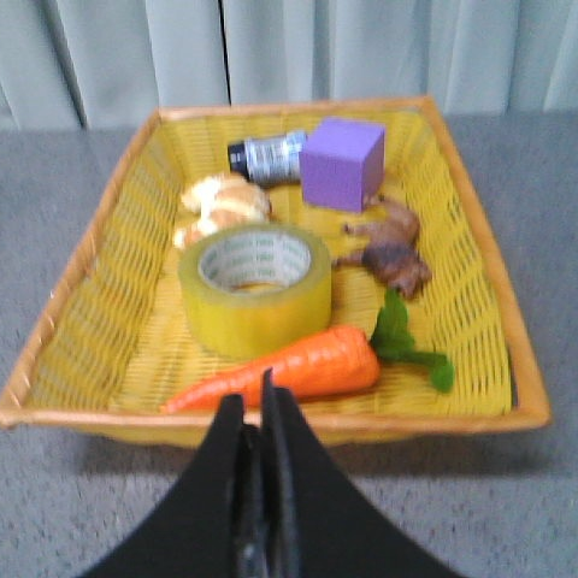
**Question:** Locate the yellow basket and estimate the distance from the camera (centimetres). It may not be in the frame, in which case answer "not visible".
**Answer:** <81, 316>, 40 centimetres

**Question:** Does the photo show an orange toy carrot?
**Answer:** Yes.

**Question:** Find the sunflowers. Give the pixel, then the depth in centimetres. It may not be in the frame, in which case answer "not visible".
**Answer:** not visible

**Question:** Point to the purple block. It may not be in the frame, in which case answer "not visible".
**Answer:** <342, 163>

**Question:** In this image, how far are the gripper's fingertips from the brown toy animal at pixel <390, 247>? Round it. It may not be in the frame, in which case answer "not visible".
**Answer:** 36 centimetres.

